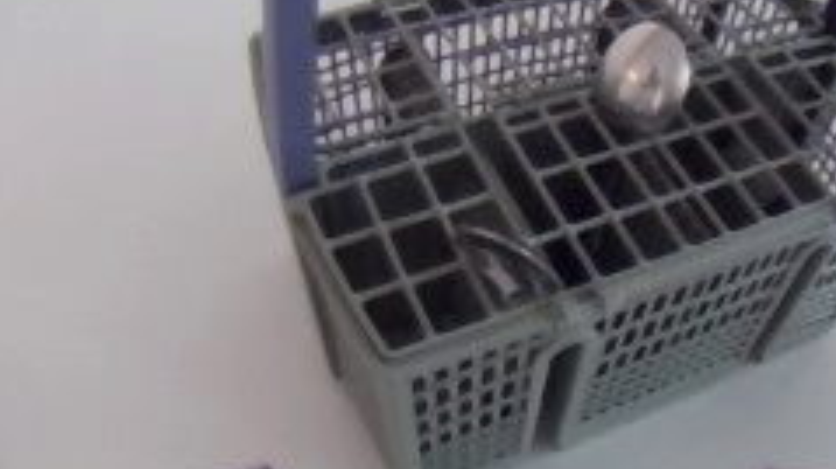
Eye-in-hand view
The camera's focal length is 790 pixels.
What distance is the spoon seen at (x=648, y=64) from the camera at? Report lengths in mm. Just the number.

231

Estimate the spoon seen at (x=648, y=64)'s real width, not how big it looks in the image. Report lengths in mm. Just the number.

33

